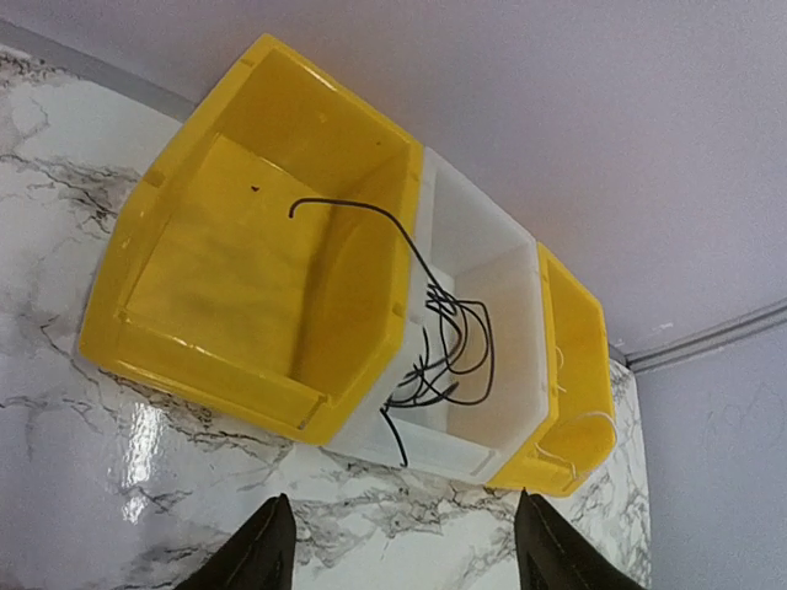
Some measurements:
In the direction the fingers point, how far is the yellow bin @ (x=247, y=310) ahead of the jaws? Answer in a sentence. In the pointing direction, the distance still to close between the jaws and the yellow bin @ (x=247, y=310) is 0.131m.
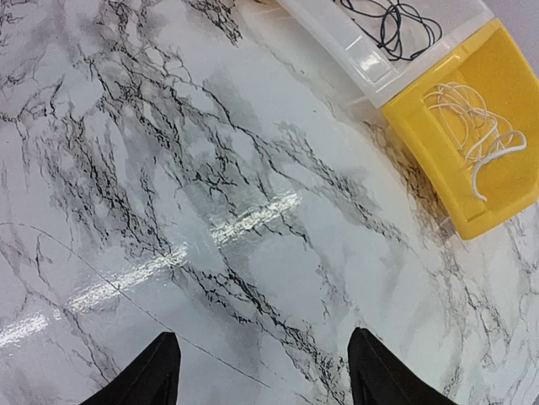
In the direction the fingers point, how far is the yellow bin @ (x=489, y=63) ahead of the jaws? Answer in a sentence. In the pointing direction, the distance still to close between the jaws and the yellow bin @ (x=489, y=63) is 0.181m.
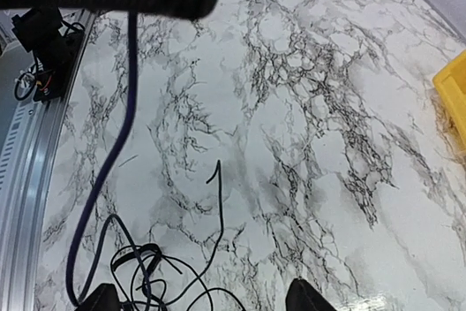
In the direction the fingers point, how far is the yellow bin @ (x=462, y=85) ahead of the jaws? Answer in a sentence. In the pointing direction, the distance still to close between the jaws and the yellow bin @ (x=462, y=85) is 0.250m.
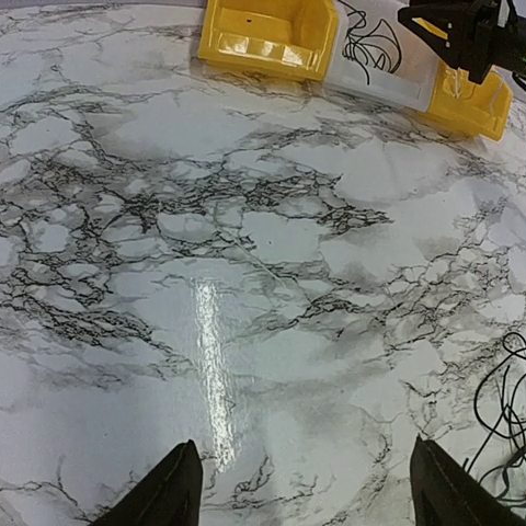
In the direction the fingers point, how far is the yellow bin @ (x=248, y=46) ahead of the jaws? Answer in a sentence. In the pointing direction, the distance still to close between the jaws and the yellow bin @ (x=248, y=46) is 0.286m.
